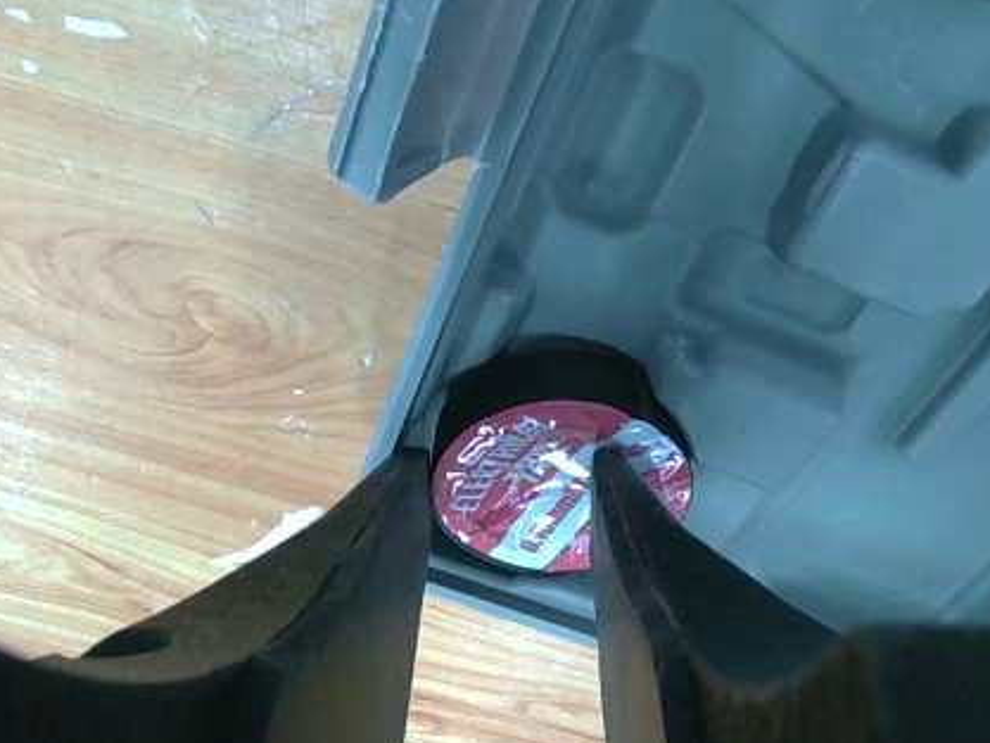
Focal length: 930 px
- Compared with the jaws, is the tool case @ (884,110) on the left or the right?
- I'm going with right.
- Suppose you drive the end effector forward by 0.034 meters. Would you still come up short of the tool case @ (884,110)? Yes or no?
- no
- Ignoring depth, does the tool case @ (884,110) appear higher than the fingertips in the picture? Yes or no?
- Yes.
